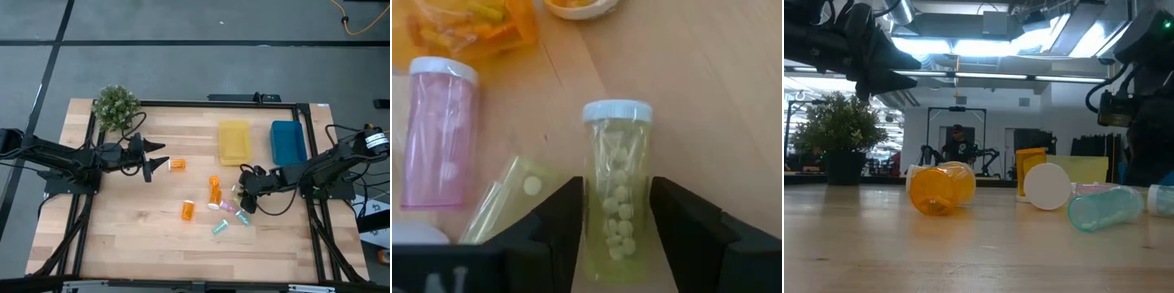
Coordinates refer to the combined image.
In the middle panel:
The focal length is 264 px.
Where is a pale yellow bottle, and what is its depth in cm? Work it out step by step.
Location: (505, 207)
Opposite edges: (464, 231), (543, 165)
Size in pixels = sqrt((543 - 464)**2 + (231 - 165)**2) = 103 px
Physical size ~ 4.7 cm
Depth = focal length * physical size / size in pixels = 264 * 4.7 / 103 = 12.0 cm
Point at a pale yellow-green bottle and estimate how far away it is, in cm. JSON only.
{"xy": [615, 163], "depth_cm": 9.9}
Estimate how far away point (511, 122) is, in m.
0.124
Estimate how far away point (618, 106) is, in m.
0.098
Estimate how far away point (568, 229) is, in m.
0.078
